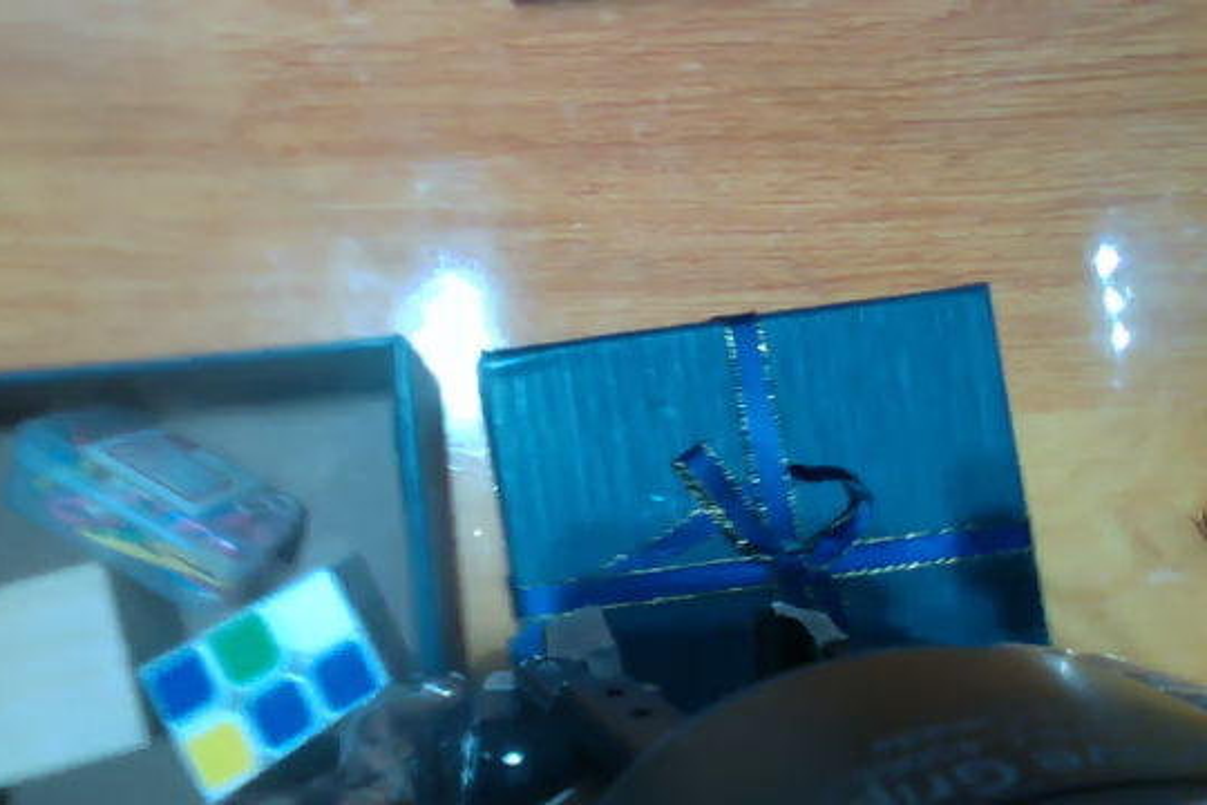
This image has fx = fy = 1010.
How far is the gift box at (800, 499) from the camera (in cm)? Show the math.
True span ≈ 14.7 cm
Opposite edges: (508, 542), (1017, 468)
Span in pixels = √((1017 − 508)² + (542 − 468)²) = 514 px
Depth = focal length × true span / span in pixels = 1010 × 14.7 / 514 = 28.9 cm
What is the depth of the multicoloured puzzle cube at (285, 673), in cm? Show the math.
True span ≈ 5.6 cm
Opposite edges: (172, 738), (364, 629)
Span in pixels = √((364 − 172)² + (738 − 629)²) = 221 px
Depth = focal length × true span / span in pixels = 1010 × 5.6 / 221 = 25.6 cm
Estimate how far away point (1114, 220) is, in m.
0.328
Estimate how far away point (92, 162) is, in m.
0.328
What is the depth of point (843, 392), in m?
0.291
